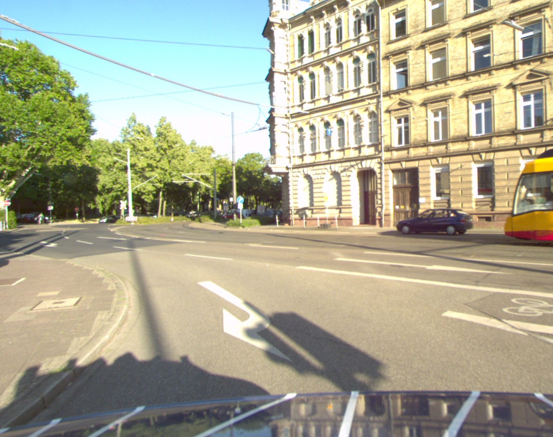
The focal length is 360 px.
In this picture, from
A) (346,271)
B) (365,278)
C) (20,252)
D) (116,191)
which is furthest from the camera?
(116,191)

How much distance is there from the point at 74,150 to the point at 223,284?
5257cm

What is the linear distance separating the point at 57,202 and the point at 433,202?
76.1 m

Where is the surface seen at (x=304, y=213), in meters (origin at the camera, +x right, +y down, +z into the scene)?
(2.61, -0.41, 29.51)

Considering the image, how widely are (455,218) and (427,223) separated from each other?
1450mm

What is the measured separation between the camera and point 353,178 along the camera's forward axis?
2549cm

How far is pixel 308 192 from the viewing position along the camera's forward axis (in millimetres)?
29253

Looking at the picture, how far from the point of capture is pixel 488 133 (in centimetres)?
1869

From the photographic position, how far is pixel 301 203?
29691mm

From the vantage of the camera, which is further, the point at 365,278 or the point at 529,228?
the point at 529,228

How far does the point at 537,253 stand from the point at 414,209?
41.5ft

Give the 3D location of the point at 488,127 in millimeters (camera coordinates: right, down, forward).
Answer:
(12503, -5364, 18755)

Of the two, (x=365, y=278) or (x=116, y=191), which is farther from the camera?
(x=116, y=191)

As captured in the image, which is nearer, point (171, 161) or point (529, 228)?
point (529, 228)

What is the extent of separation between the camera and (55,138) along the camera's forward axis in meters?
51.3

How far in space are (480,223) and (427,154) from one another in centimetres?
704

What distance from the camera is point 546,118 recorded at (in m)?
15.8

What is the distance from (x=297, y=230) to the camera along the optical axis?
27.8m

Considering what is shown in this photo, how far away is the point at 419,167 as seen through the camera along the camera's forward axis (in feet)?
70.1

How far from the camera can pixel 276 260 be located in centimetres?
1177

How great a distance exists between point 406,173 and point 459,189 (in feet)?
17.5

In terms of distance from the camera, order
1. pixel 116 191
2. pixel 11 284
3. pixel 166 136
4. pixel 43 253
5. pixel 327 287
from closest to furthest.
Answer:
pixel 327 287, pixel 11 284, pixel 43 253, pixel 116 191, pixel 166 136

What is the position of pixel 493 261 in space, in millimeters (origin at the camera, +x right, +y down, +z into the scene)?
(5940, 1194, 8708)
